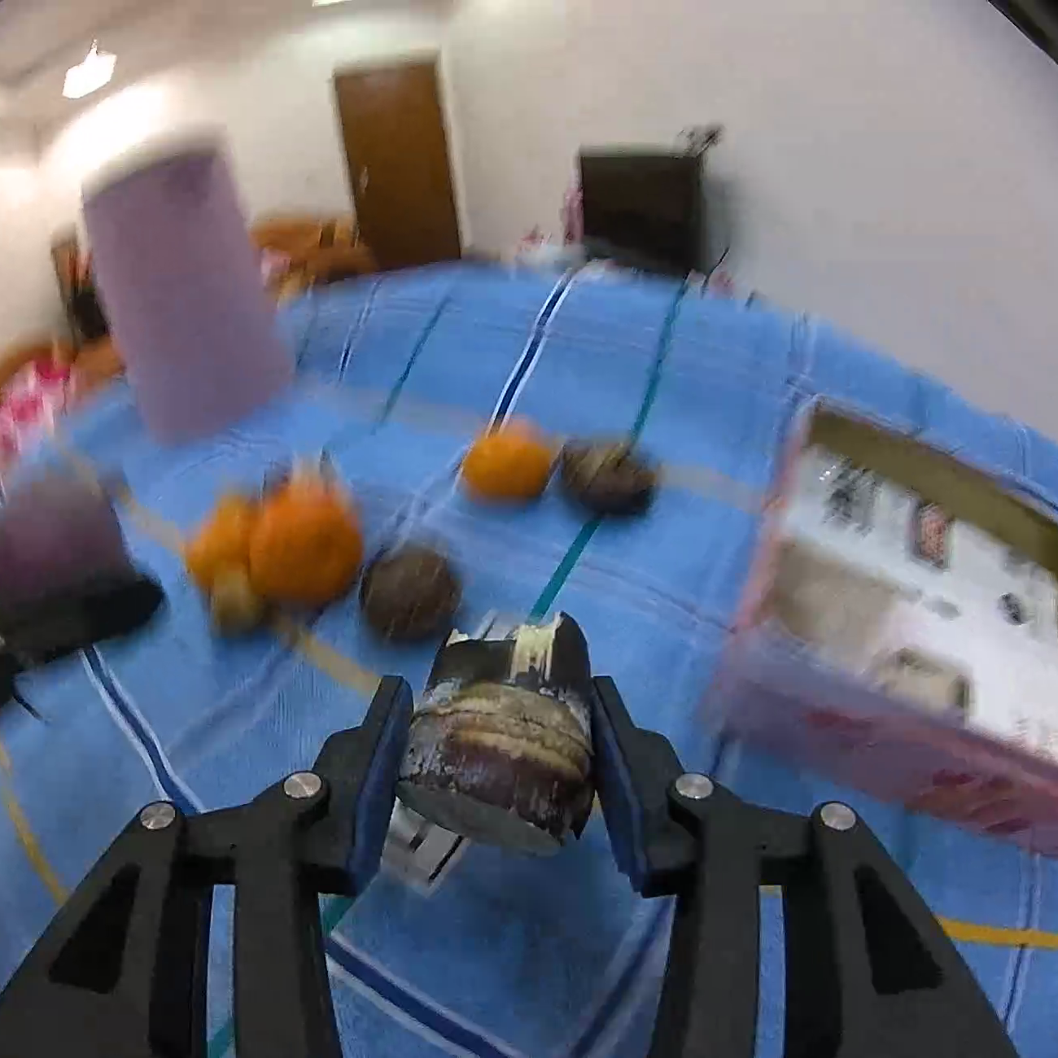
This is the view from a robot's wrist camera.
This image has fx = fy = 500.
If this photo were printed on thin paper and held up to a light, would the rough dark fruit at <602, 475> look to the left or right of the dark round fruit at <408, 585> when seen from the front?
A. left B. right
B
Rotate the picture 90 degrees clockwise. Does the dark round fruit at <408, 585> end up above or below the rough dark fruit at <602, 475>?
A. below B. above
B
